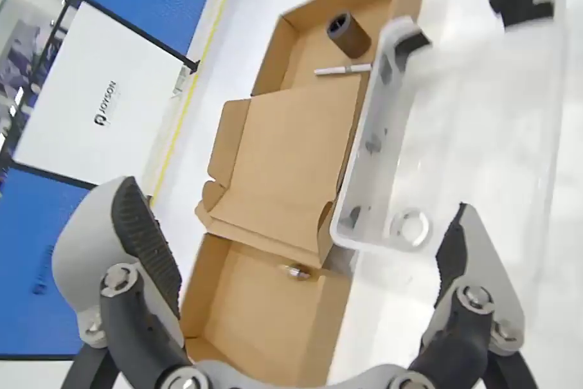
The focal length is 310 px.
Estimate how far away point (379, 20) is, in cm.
55.3
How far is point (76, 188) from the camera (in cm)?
253.4
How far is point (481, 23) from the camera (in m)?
0.415
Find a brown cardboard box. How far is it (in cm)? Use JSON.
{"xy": [280, 146], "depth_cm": 55.2}
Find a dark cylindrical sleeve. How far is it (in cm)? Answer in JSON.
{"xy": [348, 34], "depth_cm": 51.9}
